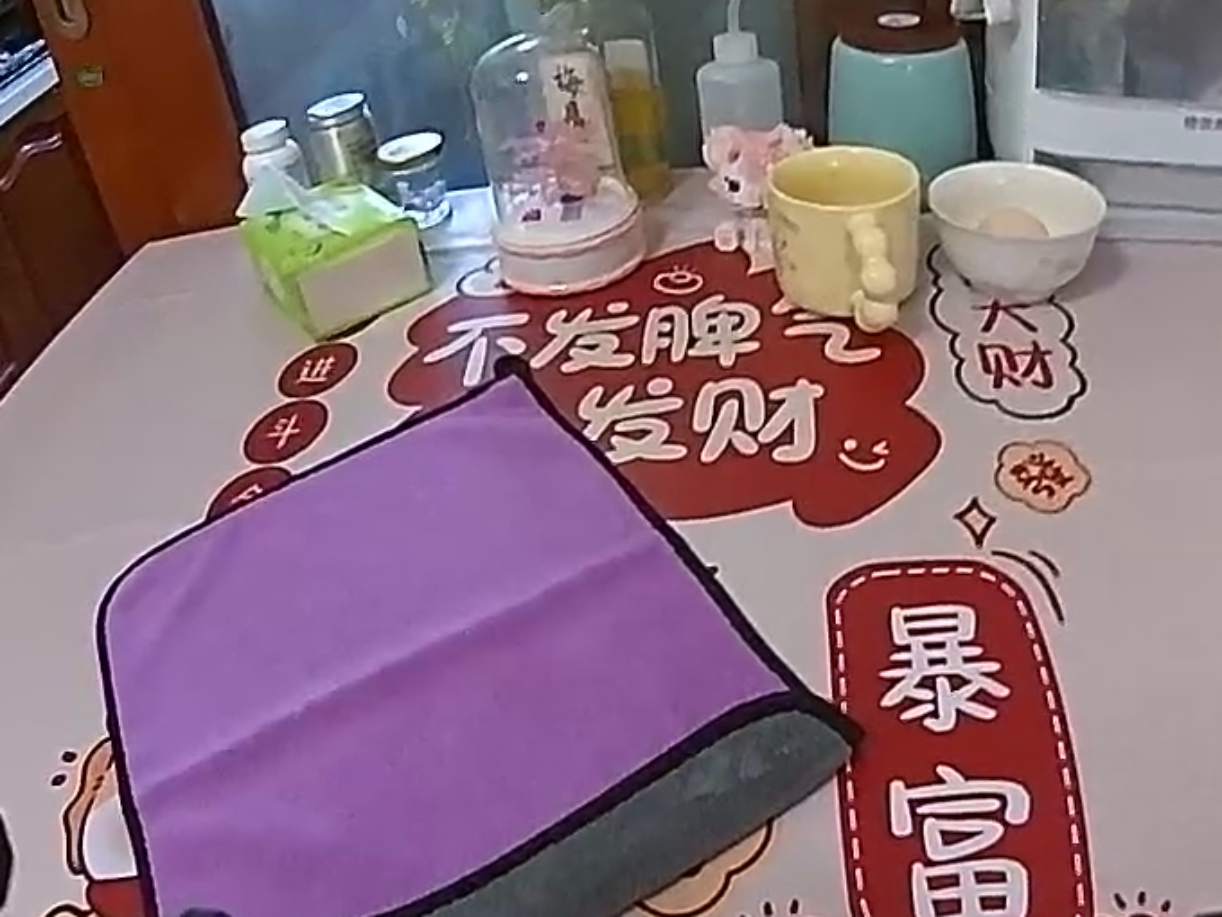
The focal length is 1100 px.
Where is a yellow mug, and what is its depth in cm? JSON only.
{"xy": [841, 205], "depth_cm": 66.7}
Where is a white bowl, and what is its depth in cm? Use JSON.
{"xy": [1010, 222], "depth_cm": 66.2}
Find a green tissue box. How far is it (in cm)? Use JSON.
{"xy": [342, 261], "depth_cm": 69.8}
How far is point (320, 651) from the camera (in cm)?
50.5
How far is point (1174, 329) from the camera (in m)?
0.639
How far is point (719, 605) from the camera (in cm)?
50.5
